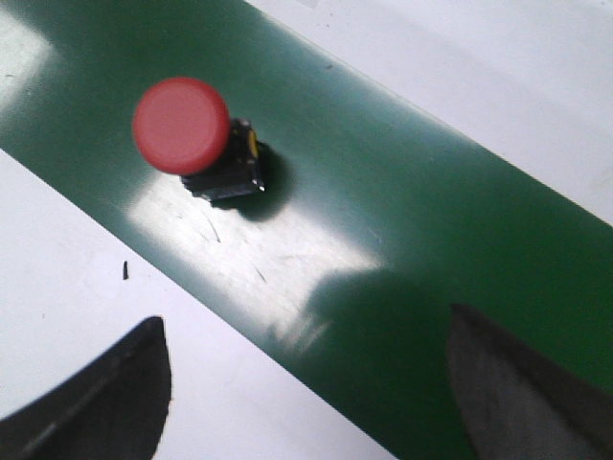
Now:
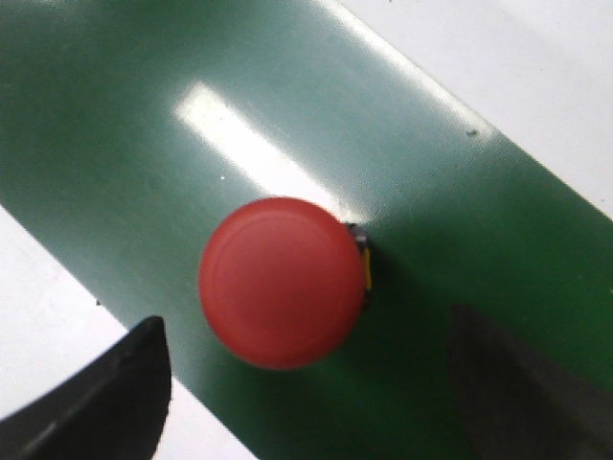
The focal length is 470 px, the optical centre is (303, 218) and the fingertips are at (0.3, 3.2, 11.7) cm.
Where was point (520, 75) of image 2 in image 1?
[429, 69]
